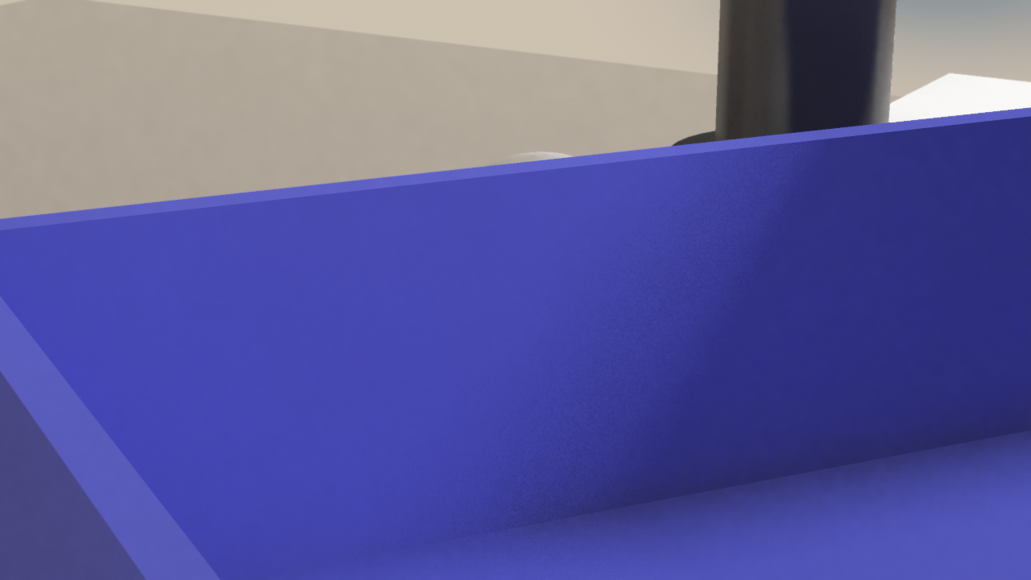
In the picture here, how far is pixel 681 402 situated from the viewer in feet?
1.36

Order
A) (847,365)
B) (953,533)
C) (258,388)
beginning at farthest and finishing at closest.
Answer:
(847,365) > (953,533) > (258,388)

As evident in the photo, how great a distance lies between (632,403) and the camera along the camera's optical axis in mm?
411

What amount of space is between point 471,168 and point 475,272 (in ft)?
0.06

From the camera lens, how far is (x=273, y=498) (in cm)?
38.2

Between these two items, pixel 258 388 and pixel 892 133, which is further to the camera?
pixel 892 133

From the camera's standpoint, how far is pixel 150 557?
0.22 m

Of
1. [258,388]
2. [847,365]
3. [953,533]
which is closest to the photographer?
[258,388]

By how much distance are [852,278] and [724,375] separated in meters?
0.03

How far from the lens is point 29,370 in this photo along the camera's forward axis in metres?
0.28

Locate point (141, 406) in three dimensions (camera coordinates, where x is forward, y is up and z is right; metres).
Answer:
(0.365, -0.021, -0.066)

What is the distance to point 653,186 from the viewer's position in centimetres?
39.9

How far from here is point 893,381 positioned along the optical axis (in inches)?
17.24

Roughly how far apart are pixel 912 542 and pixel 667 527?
0.157 ft

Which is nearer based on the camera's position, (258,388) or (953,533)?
(258,388)

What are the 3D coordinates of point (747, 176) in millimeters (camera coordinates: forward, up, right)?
(407, 22, 46)

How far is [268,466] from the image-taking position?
37.9cm

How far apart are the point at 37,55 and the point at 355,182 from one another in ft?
17.55

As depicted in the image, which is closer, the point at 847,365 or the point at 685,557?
the point at 685,557

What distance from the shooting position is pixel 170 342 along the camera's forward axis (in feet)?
1.20

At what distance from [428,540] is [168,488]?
2.15 inches

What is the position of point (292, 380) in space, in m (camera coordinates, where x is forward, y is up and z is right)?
(0.377, -0.017, -0.041)
